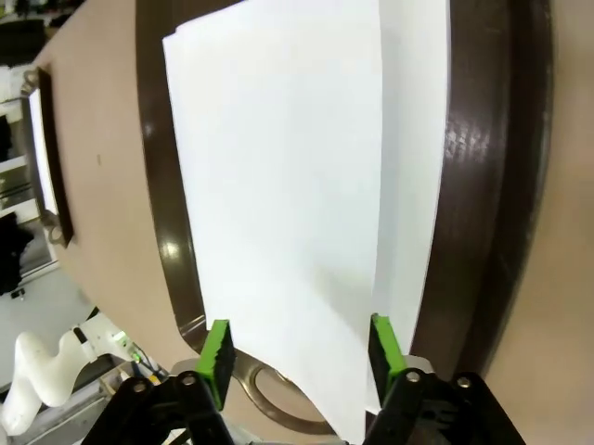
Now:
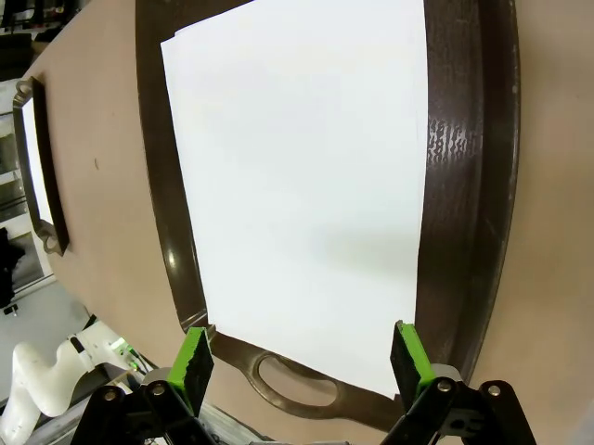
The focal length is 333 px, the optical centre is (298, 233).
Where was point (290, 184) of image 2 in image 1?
[292, 193]
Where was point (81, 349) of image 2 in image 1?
[84, 339]
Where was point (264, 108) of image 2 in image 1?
[266, 111]
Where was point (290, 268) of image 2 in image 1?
[290, 280]
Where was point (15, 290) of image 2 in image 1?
[22, 275]
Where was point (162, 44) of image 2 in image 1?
[164, 39]
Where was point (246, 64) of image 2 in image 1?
[249, 62]
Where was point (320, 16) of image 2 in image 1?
[329, 12]
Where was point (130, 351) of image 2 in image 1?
[132, 344]
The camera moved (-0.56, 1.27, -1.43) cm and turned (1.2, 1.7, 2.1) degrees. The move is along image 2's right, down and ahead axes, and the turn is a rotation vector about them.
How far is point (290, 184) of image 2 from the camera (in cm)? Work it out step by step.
In image 1: (292, 193)
Lens distortion: small
Without the rotation = (292, 193) rotated by (-1.2, -1.7, -2.1) degrees = (281, 200)
Parallax in y = 200 - 184 = 16 px
Pixels from centre = 200 - 233 = -33 px
Depth = (focal length * move down - pixels from centre * move ahead) / parallax = (333 * 1.27 - (-33) * (-1.43)) / 16 = (422.91 - 47.19) / 16 = 375.72 / 16 = 23.5 cm
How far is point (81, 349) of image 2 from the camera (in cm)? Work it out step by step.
In image 1: (84, 339)
Lens distortion: too large to triangulate
Depth by eye ~ 76.6 cm
